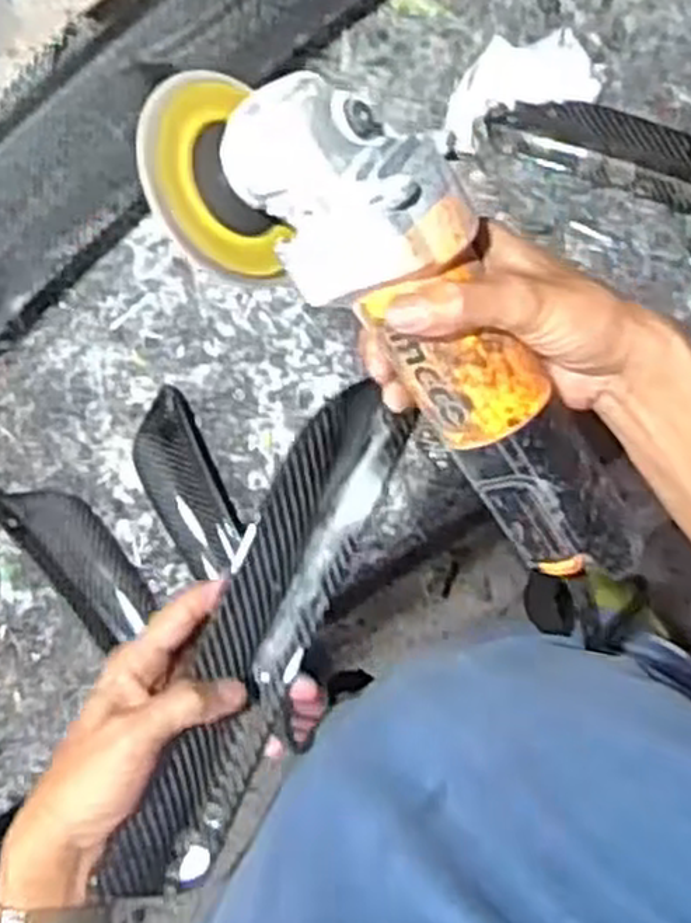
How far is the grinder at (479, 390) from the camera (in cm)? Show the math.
Edges: (143, 104), (638, 558)
Real size ≈ 29.4 cm
Apparent size = √((638 − 143)² + (558 − 104)²) = 672 px
Focal length ≈ 1050 px
Depth = focal length × real size / apparent size = 1050 × 29.4 / 672 = 45.9 cm
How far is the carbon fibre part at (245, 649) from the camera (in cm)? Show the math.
Edges: (372, 384), (157, 894)
Real size ≈ 27.2 cm
Apparent size = √((372 − 157)² + (894 − 384)²) = 553 px
Depth = focal length × real size / apparent size = 1050 × 27.2 / 553 = 51.6 cm
